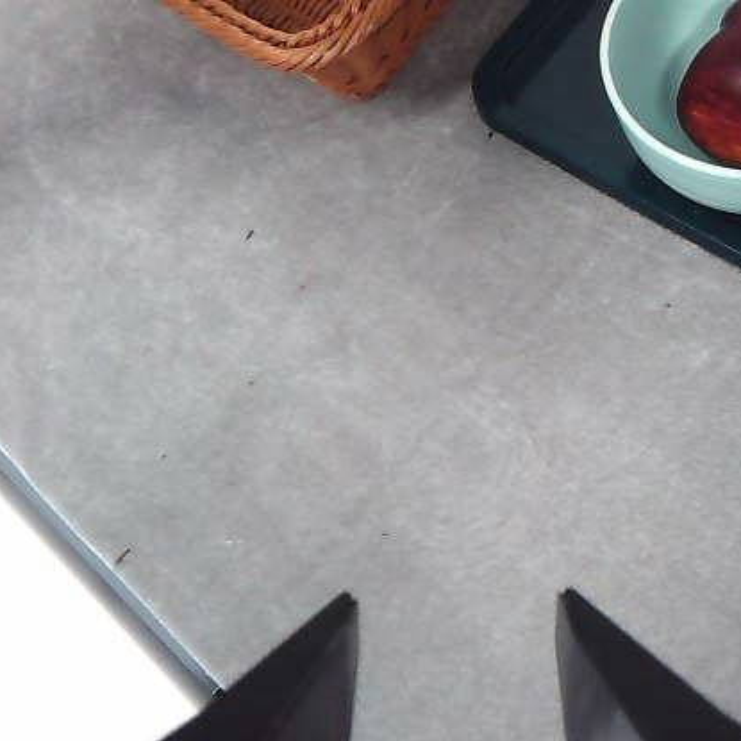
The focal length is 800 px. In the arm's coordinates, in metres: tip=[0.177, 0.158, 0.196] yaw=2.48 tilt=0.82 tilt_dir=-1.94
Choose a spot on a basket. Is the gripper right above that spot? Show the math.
Basket: pixel (350, 45)
Spot straight below the gripper: (603, 703)
Gap right in the picture ≈ -0.076 m
Gap up in the picture ≈ 0.249 m
Picture right, in the arm's axes = (cos(yaw), sin(yaw)) = (cos(2.48), sin(2.48)) = (-0.789, 0.614)
Picture up, in the arm's axes = (-sin(yaw), cos(yaw)) = (-0.614, -0.789)
Move = gap right × picture right + gap up × picture up = -0.076 × (-0.789, 0.614) + 0.249 × (-0.614, -0.789) = (-0.093, -0.243) m
Target = tip + move = (0.177, 0.158) + (-0.093, -0.243) = (0.084, -0.085) m
Length of the move = √((-0.093)² + (-0.243)²) = 0.260 m
Lined up (within 0.02 m)? 0.260 ≥ 0.02, so no
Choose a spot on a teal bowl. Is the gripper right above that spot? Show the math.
Teal bowl: pixel (650, 36)
Spot straight below the gripper: (603, 703)
Gap right in the picture ≈ 0.040 m
Gap up in the picture ≈ 0.243 m
Picture right, in the arm's axes = (cos(yaw), sin(yaw)) = (cos(2.48), sin(2.48)) = (-0.789, 0.614)
Picture up, in the arm's axes = (-sin(yaw), cos(yaw)) = (-0.614, -0.789)
Move = gap right × picture right + gap up × picture up = 0.040 × (-0.789, 0.614) + 0.243 × (-0.614, -0.789) = (-0.181, -0.167) m
Target = tip + move = (0.177, 0.158) + (-0.181, -0.167) = (-0.004, -0.009) m
Length of the move = √((-0.181)² + (-0.167)²) = 0.246 m
Lined up (within 0.02 m)? 0.246 ≥ 0.02, so no
